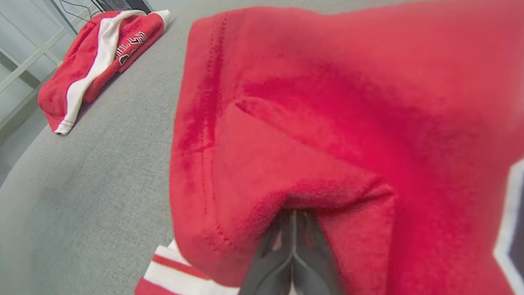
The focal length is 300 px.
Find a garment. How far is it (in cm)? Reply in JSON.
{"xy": [117, 35], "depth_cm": 37.2}
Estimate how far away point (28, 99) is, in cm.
188.7
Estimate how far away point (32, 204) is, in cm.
28.4
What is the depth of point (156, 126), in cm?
22.9
